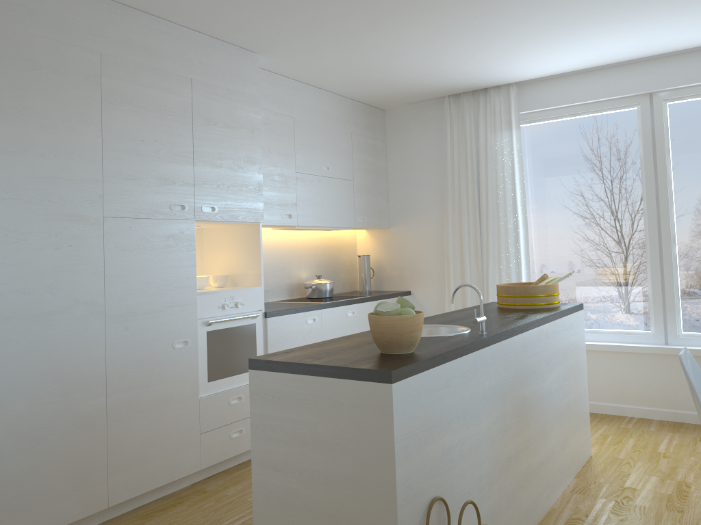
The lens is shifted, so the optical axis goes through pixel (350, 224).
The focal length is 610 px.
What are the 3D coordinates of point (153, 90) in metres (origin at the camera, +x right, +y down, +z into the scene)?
(-1.10, -0.75, 3.39)

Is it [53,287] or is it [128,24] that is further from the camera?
[128,24]

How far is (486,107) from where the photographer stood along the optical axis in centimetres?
527

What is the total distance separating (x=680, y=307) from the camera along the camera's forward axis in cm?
452

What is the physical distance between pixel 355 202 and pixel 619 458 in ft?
9.26

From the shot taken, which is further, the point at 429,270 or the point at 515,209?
the point at 429,270

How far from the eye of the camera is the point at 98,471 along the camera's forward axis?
2979 millimetres

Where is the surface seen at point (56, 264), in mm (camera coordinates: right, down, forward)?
(-1389, 189, 2863)

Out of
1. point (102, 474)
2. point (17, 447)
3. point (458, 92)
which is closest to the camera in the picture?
point (17, 447)

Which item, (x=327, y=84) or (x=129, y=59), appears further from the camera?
(x=327, y=84)

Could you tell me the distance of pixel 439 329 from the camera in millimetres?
2936

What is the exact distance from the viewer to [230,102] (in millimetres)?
3880

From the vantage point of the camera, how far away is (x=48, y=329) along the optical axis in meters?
2.81

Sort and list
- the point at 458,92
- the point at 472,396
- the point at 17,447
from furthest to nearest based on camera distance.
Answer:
the point at 458,92 > the point at 17,447 > the point at 472,396

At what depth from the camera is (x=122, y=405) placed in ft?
10.2

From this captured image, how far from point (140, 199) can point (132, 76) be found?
0.67 meters

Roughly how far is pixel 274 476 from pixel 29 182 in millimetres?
1750

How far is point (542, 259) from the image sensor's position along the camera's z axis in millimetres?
5105

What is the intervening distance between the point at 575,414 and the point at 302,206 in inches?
95.6

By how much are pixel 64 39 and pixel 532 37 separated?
2827mm

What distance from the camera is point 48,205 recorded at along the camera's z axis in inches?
112

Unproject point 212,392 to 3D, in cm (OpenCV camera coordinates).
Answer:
(-83, 101, 364)

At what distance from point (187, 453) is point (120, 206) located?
1447mm
